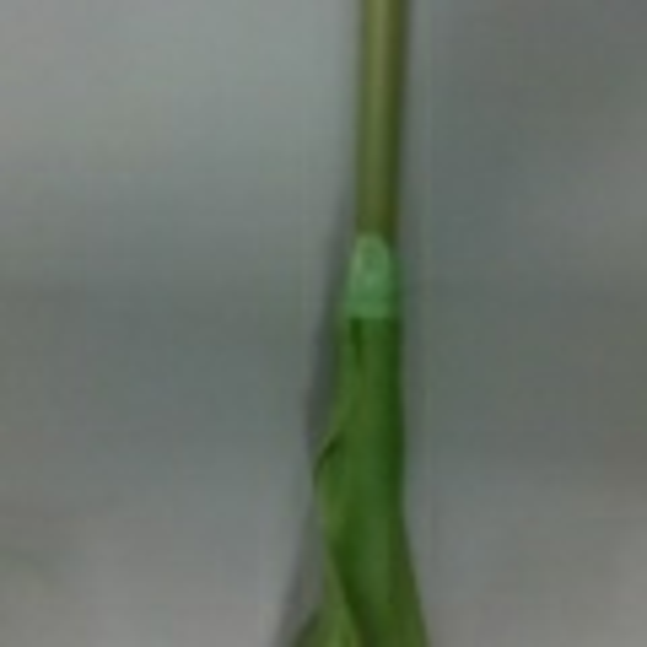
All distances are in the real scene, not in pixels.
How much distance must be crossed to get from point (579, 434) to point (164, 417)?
0.172 ft

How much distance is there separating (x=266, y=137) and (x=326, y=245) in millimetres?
14

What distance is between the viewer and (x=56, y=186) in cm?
9.2

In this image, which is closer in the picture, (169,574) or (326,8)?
(326,8)

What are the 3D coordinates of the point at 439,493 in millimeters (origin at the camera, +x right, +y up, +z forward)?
(12, -19, 107)

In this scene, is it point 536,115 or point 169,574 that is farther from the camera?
point 169,574

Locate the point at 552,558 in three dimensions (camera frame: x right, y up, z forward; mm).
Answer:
(27, -28, 110)

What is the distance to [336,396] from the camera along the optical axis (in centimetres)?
10.0

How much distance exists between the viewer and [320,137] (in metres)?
0.09

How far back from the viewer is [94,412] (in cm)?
10.2

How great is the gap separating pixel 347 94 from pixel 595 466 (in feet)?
0.18

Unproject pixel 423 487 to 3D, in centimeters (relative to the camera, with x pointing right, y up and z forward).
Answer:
(1.0, -1.8, 10.6)

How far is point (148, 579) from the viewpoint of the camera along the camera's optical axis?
0.11m

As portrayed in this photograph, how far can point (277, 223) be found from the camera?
94 mm

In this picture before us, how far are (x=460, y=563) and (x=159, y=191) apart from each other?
62mm

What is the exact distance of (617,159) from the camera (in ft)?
0.30

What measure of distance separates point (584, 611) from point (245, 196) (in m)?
0.07

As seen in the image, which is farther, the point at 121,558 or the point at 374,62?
the point at 121,558

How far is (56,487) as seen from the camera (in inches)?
4.14

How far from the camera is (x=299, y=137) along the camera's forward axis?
0.09 m

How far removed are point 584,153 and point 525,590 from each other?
58mm
